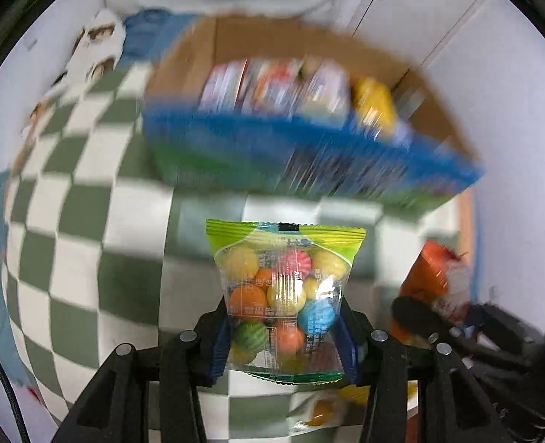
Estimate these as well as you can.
Checking: how far is the green-and-white checked cloth seen at (95, 277) from my camera right now?
7.5 in.

What's the camera depth reading for the blue milk carton box seen at (310, 159)?
6.4 in.

Looking at this photo, is the spot at pixel (418, 242) farther from the camera than the spot at pixel (159, 284)?
Yes.

How much distance separates the camera from the spot at pixel (285, 79)?
10.3 in.

Which is closest to the camera between the spot at pixel (131, 328) and the spot at pixel (399, 127)?
The spot at pixel (131, 328).

